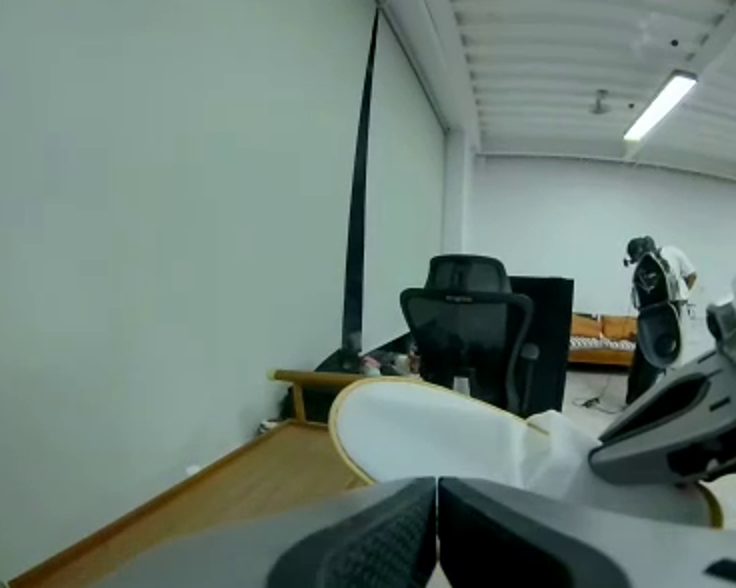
Subtracting the depth of the slipper @ (x=429, y=435) from that of point (x=613, y=69) gives five feet.
Subtracting the depth of point (x=221, y=415) from that of point (x=537, y=175) gives eight feet.
Subtracting the depth of point (x=621, y=437) from that of point (x=351, y=249) gives five feet.
The estimated depth of point (x=613, y=121) from the camera is eight feet.
The range from the camera to point (x=403, y=269) is seven feet.
The distance of the slipper @ (x=429, y=435) from point (x=351, y=249) is about five feet.
